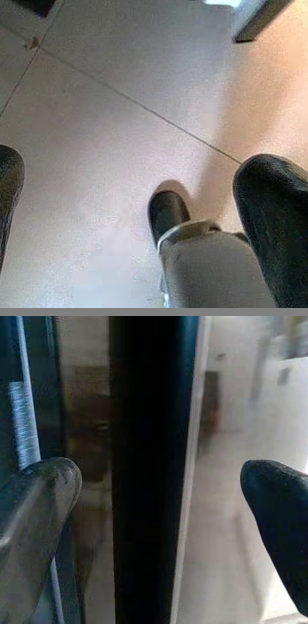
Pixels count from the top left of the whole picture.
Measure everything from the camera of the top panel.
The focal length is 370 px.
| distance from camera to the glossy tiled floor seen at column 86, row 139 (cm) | 63.6 |
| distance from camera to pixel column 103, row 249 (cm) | 63.9 |
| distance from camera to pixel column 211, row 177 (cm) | 64.3 |
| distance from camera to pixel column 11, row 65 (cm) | 63.4 |
